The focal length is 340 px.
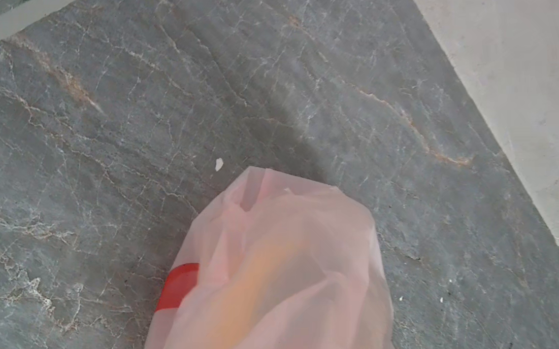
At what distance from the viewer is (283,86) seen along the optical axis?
0.318m

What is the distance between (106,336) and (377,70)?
1.144 feet

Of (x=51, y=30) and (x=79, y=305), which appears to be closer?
(x=79, y=305)

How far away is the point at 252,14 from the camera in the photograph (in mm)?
315

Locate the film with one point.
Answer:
(288, 317)

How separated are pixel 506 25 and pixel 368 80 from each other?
179 mm

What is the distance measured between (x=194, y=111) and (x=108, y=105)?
0.212 feet

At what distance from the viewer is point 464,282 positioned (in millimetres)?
405

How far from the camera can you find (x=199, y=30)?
0.280m

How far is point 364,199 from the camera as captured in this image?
347 mm

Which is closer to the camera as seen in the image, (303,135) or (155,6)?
(155,6)

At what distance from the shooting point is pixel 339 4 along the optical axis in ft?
1.258

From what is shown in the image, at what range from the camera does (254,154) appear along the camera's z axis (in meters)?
0.285

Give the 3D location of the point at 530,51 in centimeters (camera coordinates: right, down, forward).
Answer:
(26.5, -12.2, 45.5)

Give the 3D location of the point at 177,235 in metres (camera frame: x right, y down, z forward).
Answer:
(-0.074, 0.040, 0.233)

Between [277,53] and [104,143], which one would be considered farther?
[277,53]

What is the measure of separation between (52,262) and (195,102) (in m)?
0.150

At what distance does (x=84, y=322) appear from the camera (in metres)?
0.185
